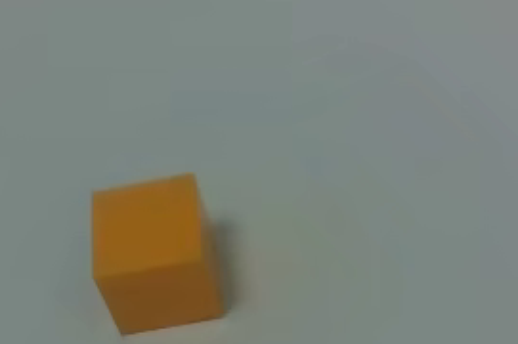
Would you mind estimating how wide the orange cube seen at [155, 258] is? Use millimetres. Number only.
44
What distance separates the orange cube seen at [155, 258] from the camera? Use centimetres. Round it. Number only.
41
